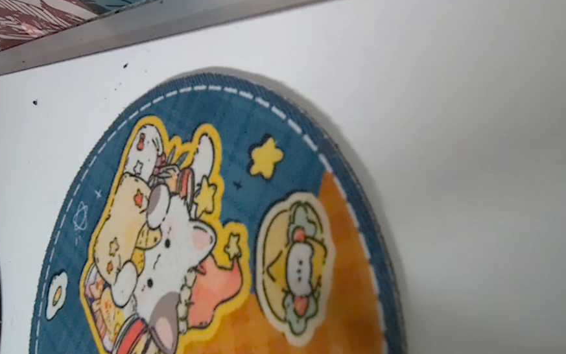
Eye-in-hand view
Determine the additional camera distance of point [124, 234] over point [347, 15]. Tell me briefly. 4.3 cm.
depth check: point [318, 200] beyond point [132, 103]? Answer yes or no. No.
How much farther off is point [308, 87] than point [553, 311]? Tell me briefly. Point [308, 87] is farther by 4.6 cm.
